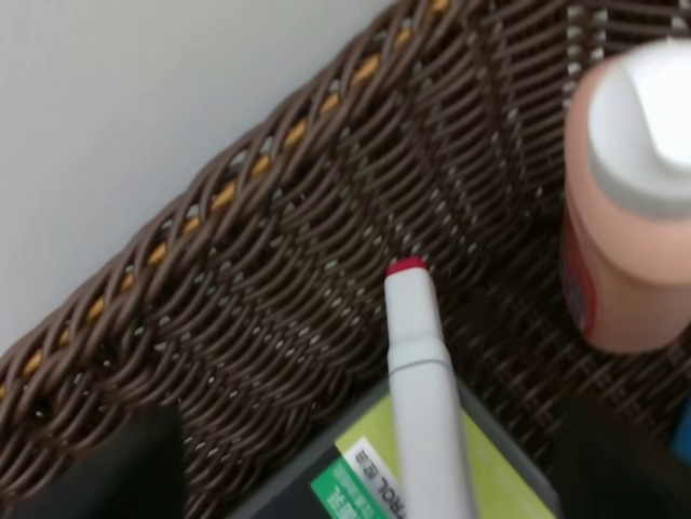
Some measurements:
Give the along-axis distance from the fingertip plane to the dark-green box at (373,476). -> ~1.5 inches
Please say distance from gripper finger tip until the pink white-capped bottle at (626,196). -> ~2.4 inches
